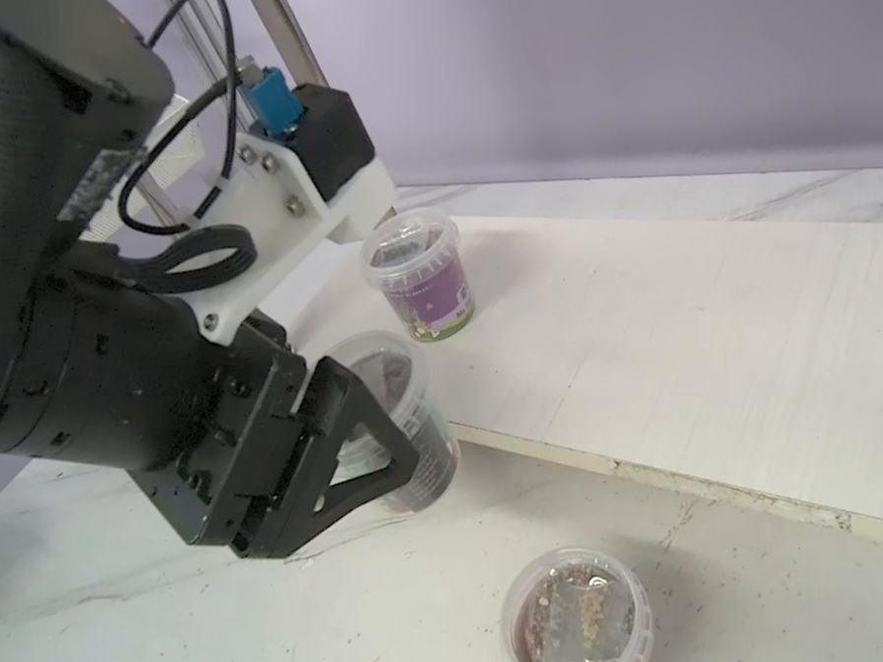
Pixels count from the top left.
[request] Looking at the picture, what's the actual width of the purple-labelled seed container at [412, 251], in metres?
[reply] Something like 0.057 m.
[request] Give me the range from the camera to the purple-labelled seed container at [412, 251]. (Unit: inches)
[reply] The purple-labelled seed container at [412, 251] sits about 17.8 in away.
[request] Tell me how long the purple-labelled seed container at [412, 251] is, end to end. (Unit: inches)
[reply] It's 3.4 in long.
